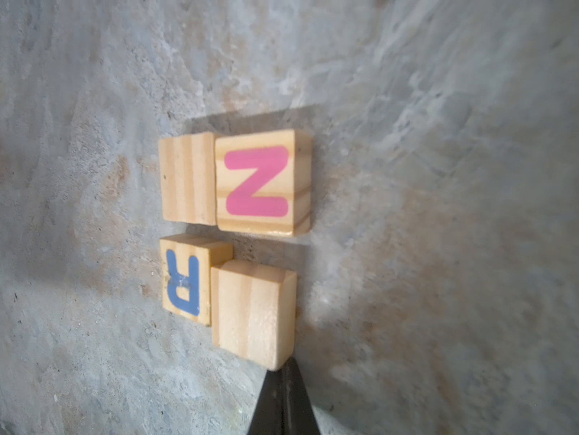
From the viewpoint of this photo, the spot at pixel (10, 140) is 197mm away.
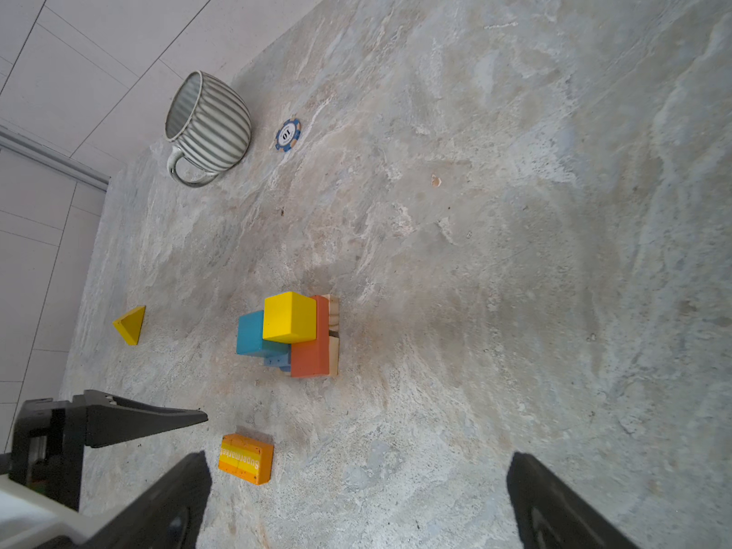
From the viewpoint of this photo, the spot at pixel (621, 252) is 181mm away.
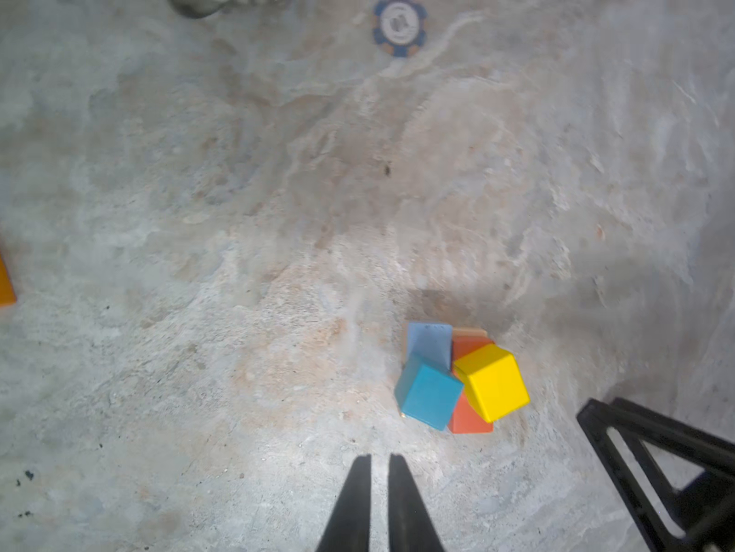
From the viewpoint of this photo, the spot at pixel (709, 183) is 247mm away.
